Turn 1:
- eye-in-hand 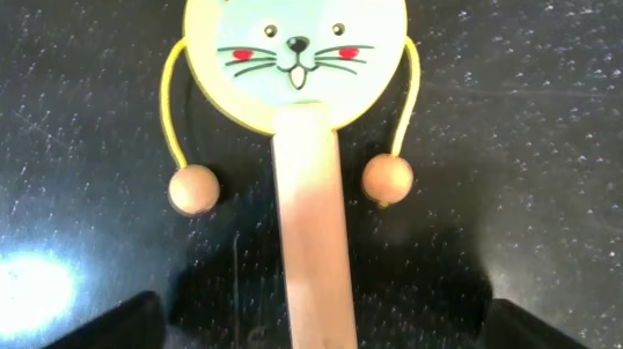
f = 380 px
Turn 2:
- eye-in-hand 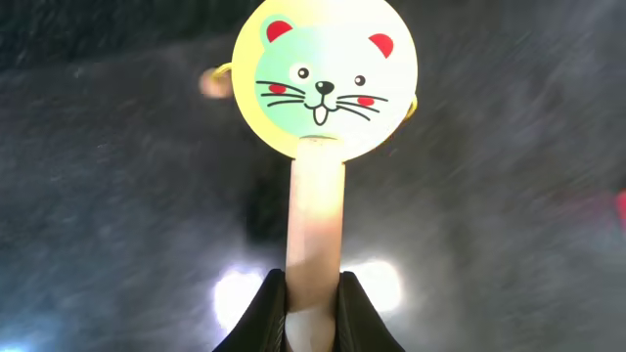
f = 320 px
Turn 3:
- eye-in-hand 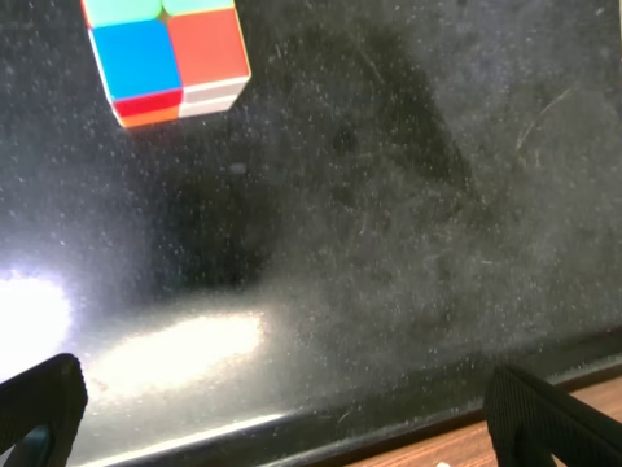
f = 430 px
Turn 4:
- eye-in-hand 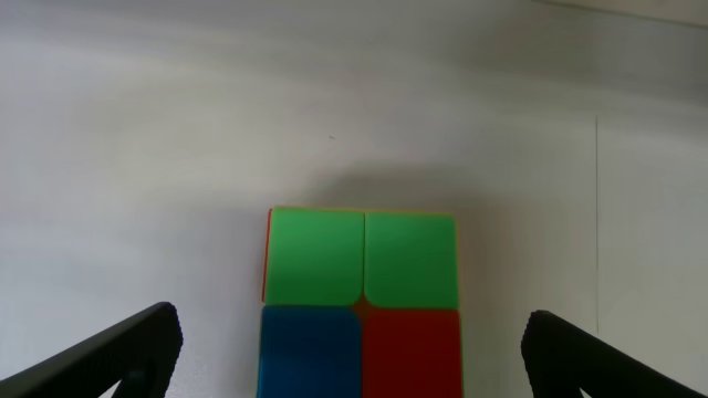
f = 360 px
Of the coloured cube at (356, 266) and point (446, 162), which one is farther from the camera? point (446, 162)
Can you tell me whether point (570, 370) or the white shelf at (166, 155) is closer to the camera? point (570, 370)
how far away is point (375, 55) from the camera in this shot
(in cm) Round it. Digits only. 16
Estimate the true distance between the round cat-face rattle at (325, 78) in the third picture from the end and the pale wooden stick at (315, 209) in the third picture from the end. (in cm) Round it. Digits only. 3
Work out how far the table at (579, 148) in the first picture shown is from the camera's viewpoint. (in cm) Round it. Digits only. 9
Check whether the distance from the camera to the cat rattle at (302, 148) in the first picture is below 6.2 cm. No
